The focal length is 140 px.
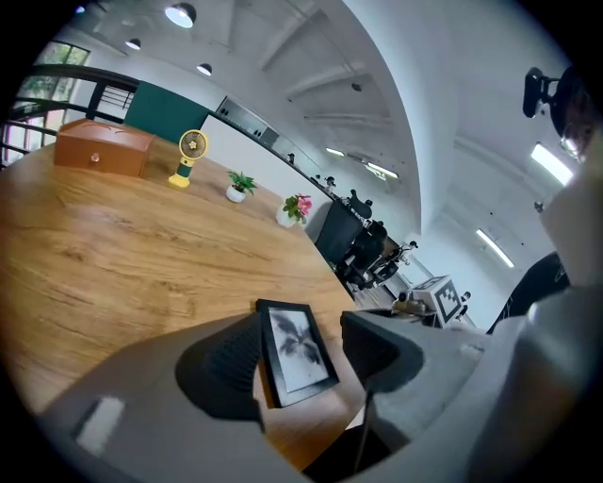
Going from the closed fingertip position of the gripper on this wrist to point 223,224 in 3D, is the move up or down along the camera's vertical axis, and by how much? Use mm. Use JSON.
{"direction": "up", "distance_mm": 99}

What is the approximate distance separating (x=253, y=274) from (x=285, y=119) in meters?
6.21

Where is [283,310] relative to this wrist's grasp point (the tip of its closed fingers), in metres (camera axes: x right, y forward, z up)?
(-0.042, 0.119, -0.063)

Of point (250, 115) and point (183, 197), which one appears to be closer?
point (183, 197)

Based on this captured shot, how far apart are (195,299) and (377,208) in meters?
5.28

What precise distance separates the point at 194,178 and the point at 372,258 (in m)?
1.74

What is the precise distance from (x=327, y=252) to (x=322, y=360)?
3.724 ft

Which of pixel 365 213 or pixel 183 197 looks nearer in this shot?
pixel 183 197

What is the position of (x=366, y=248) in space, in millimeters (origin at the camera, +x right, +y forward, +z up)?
(792, 1677, -70)

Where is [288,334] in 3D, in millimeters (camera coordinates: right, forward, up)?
(-22, 197, -141)

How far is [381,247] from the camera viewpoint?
151.8 centimetres

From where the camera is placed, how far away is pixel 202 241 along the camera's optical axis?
235 mm

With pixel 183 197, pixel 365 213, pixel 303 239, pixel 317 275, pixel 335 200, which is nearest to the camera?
pixel 183 197

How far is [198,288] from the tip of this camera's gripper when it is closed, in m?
0.17

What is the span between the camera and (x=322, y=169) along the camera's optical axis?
5.79 m

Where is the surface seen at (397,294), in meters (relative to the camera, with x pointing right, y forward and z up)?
(2.910, 3.802, -1.608)

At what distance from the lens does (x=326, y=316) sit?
304mm

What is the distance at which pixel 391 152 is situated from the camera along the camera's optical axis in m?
3.21

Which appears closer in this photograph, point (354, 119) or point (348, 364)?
point (348, 364)

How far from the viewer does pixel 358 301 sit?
7.649 ft

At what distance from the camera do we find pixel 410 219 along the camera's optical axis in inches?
148.21

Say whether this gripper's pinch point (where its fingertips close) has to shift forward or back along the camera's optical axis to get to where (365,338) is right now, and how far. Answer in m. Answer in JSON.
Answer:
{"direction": "back", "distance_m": 0.047}

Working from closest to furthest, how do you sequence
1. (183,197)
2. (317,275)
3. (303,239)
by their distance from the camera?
1. (183,197)
2. (317,275)
3. (303,239)

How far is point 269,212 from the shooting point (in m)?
0.58

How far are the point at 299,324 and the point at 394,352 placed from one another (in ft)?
0.69

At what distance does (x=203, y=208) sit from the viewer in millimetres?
305

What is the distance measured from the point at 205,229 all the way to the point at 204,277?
122 mm
